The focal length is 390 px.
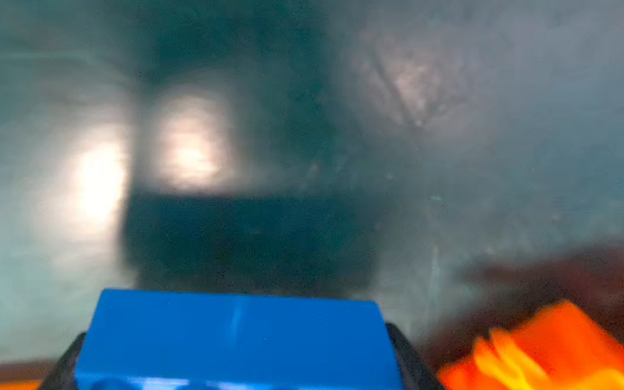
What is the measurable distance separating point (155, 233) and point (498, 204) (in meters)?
0.082

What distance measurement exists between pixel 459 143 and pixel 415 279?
4.0 centimetres

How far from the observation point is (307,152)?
0.089 m

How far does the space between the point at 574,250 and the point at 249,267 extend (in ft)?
0.260

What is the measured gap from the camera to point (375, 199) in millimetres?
100

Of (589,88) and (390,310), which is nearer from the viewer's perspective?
(589,88)

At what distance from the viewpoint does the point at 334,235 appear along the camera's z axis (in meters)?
0.105

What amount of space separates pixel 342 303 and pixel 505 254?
4.8cm

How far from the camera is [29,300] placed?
10.8 cm

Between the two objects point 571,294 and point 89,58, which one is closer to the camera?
point 89,58

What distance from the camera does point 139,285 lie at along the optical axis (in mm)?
109

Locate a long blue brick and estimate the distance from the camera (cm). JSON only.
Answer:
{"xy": [238, 344], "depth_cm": 8.0}

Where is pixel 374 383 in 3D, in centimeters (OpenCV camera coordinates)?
(1.0, 3.1, 8.1)

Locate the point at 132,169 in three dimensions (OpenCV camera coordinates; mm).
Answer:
(-41, -5, 85)

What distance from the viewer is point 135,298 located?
0.262 ft

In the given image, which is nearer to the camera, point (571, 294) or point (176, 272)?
point (176, 272)

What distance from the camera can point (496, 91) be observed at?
0.087m

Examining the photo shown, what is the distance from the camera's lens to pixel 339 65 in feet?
0.256
